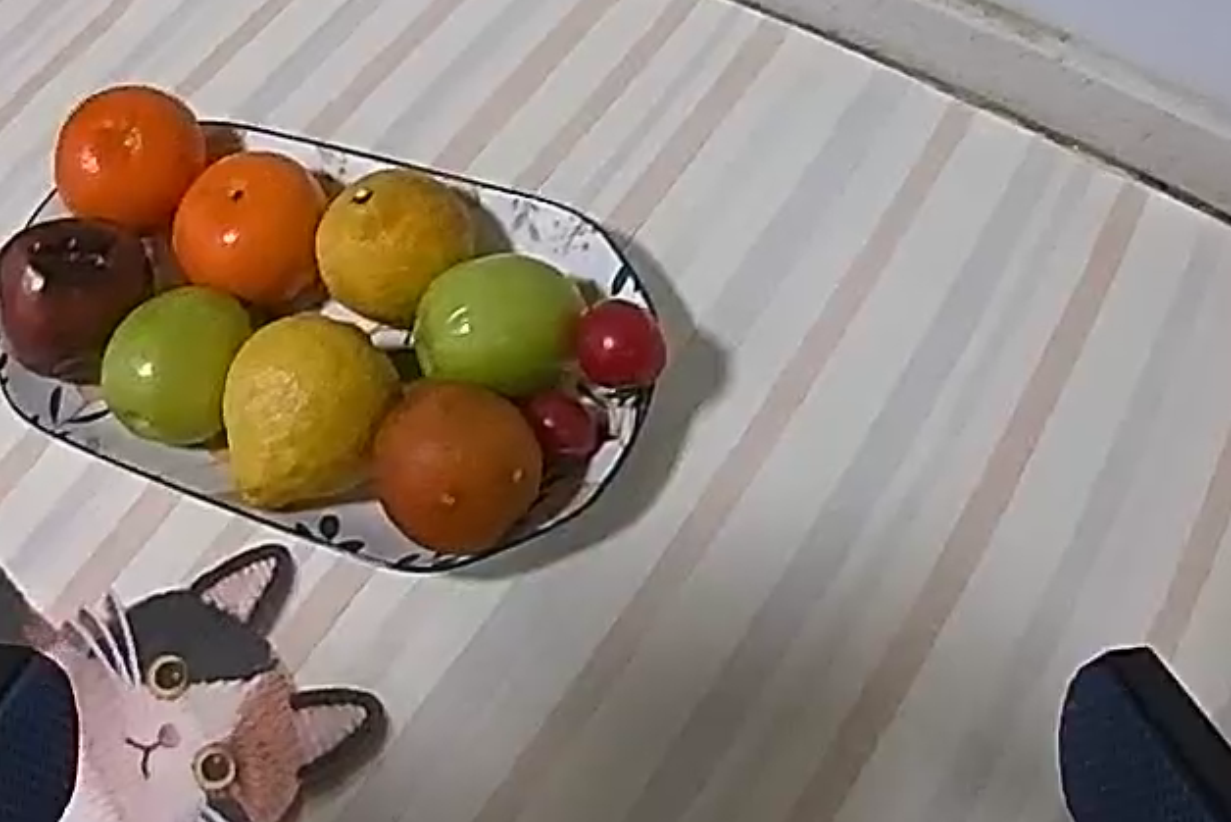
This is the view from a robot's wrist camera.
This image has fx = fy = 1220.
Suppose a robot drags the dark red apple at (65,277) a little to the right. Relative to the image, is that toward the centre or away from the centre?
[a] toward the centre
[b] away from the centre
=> a
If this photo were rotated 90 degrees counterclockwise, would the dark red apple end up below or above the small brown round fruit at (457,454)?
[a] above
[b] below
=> b
